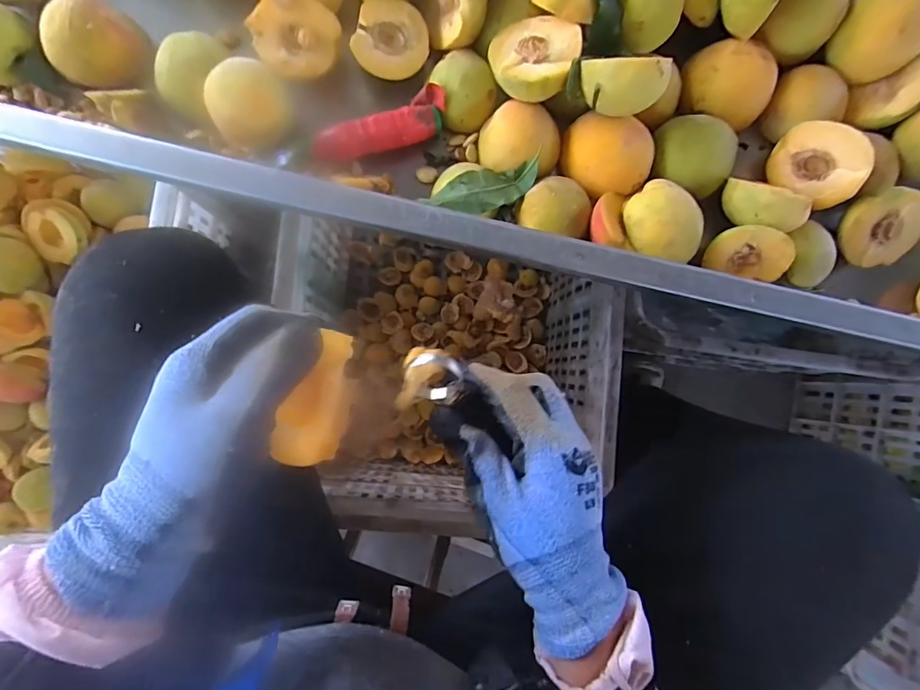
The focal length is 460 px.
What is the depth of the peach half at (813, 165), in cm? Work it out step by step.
Endpoints: (780, 139), (862, 186)
Physical size ≈ 7.2 cm
Size in pixels = √((862 - 780)² + (186 - 139)²) = 95 px
Depth = focal length × physical size / size in pixels = 460 × 7.2 / 95 = 34.9 cm
